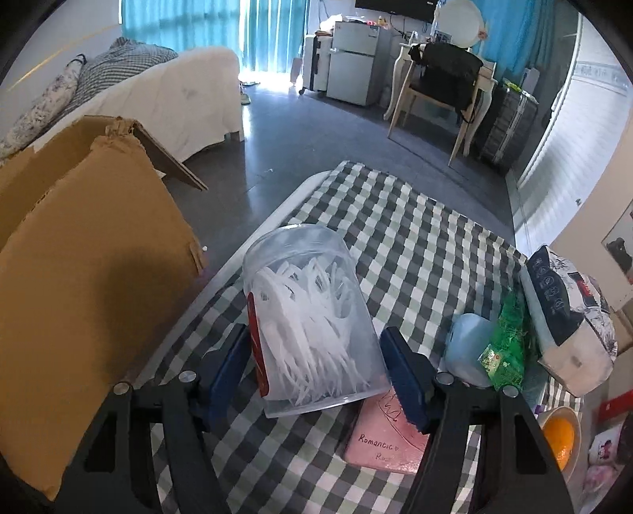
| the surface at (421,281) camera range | 7 inches |
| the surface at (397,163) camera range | 50 inches |
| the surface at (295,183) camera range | 42 inches |
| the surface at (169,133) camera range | 32 inches |
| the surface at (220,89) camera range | 35 inches |
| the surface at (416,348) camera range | 6 inches |
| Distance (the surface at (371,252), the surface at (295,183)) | 38 inches |
